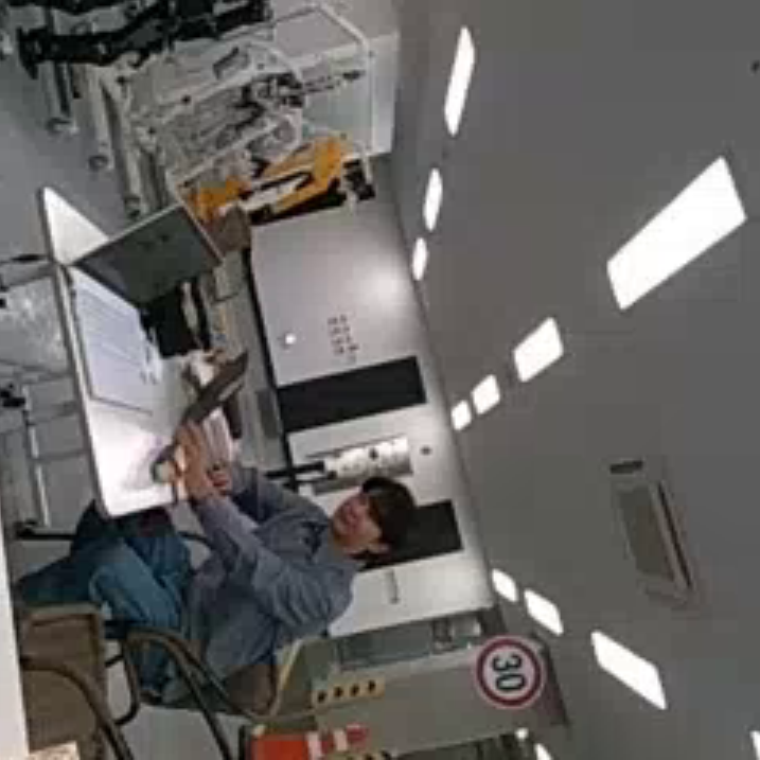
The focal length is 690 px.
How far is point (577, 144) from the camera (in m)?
3.859
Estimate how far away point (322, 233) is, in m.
8.649
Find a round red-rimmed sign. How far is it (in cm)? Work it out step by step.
Pixel: (510, 672)
Opposite edges: (475, 672), (545, 672)
Apparent size = 545 - 475 = 70 px
True size ~ 45.5 cm
Depth = focal length * true size / apparent size = 690 * 45.5 / 70 = 448.5 cm
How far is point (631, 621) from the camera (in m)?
4.700
